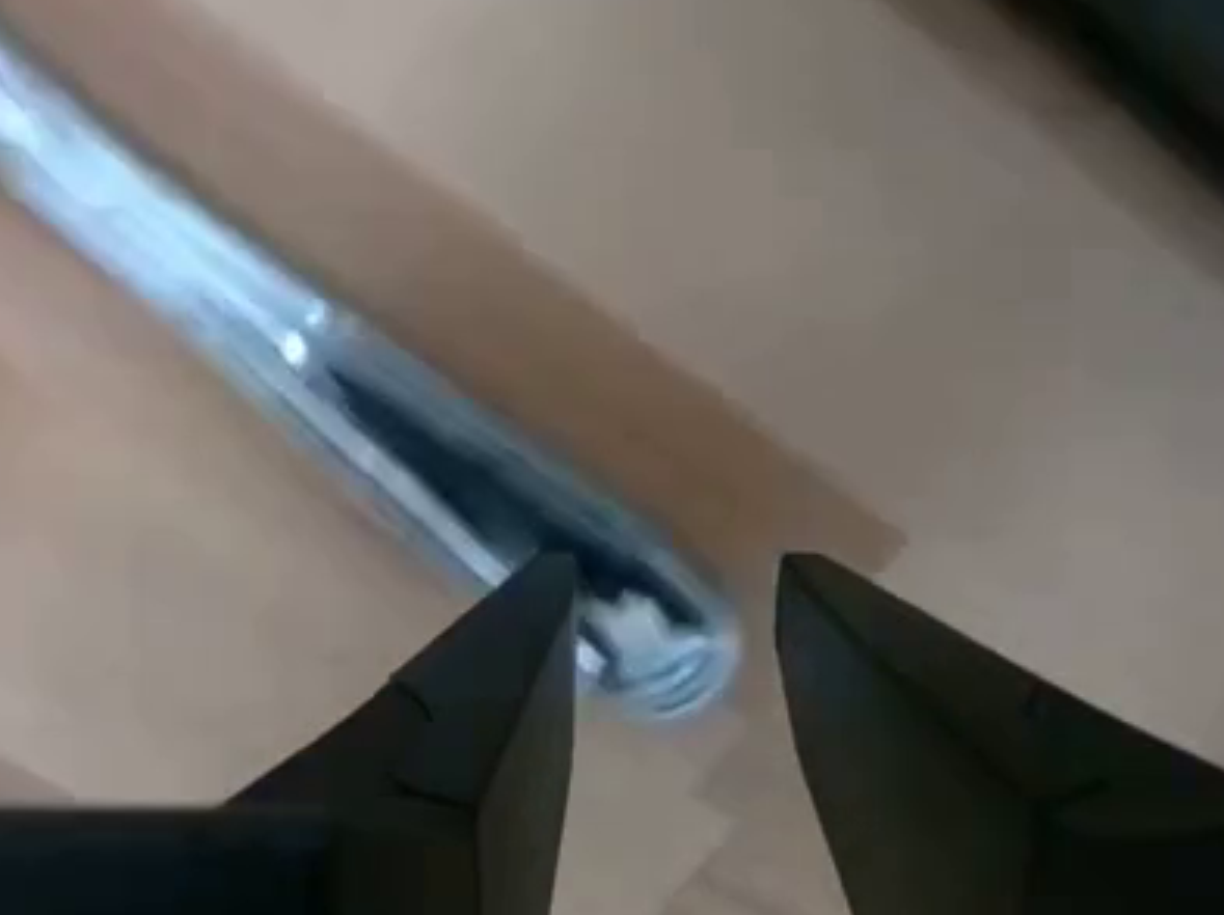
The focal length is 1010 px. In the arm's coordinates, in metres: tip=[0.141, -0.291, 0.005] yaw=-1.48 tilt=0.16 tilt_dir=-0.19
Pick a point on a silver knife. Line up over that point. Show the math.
Silver knife: at (294, 362)
Going straight down, the gripper lands at: (662, 552)
Offset right in the picture: about -0.043 m
Offset up in the picture: about 0.024 m
Picture right, in the arm's axes = (cos(yaw), sin(yaw)) = (cos(-1.48), sin(-1.48)) = (0.091, -0.996)
Picture up, in the arm's axes = (-sin(yaw), cos(yaw)) = (0.996, 0.091)
Move = offset right * picture right + offset up * picture up = -0.043 * (0.091, -0.996) + 0.024 * (0.996, 0.091) = (0.020, 0.045) m
New position = tip + move = (0.141, -0.291) + (0.020, 0.045) = (0.161, -0.246) m
Length of the move = sqrt(0.020^2 + 0.045^2) = 0.049 m
Already lined up (within 0.02 m)? 0.049 >= 0.02, so no
